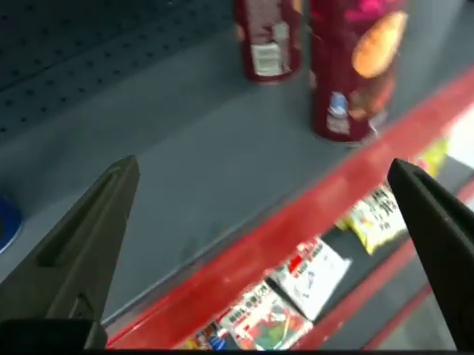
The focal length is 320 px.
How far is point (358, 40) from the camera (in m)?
0.20
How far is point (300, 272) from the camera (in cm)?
61.4
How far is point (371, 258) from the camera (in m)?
0.64
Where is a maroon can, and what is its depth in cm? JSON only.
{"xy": [267, 18], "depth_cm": 29.1}
